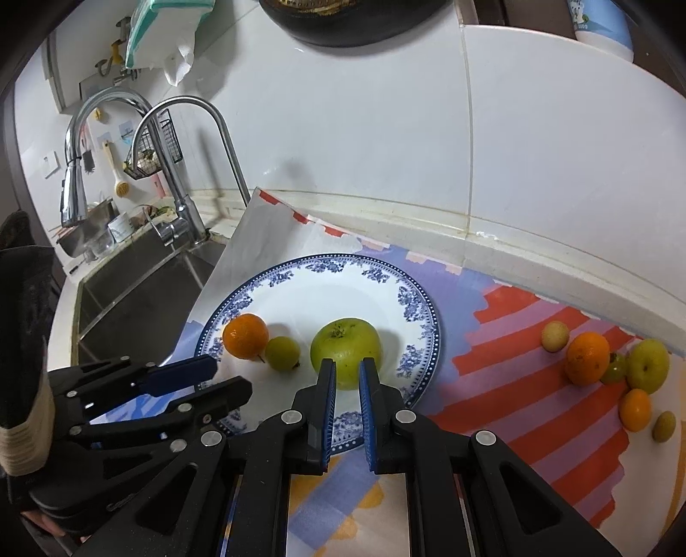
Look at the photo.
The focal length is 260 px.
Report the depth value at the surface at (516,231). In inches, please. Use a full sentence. Relative to the camera, the surface at (516,231) sits at a depth of 8.0 in.
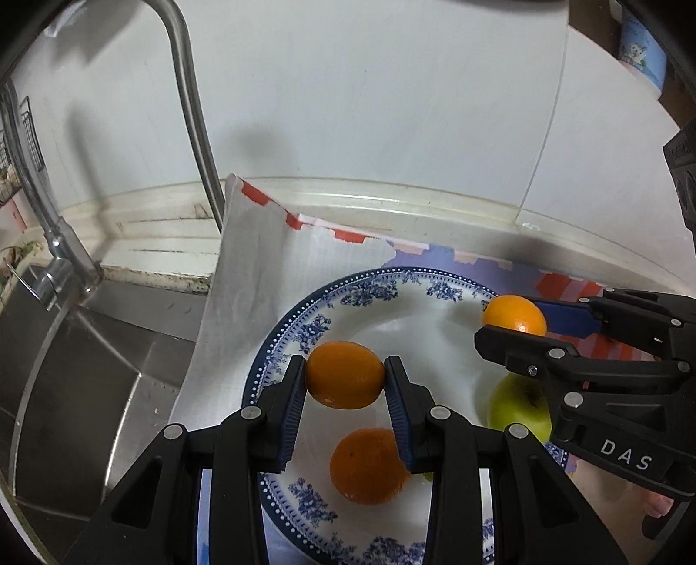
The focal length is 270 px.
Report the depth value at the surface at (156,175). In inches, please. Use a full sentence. Relative to the camera, the surface at (156,175) sits at a depth of 8.4 in.
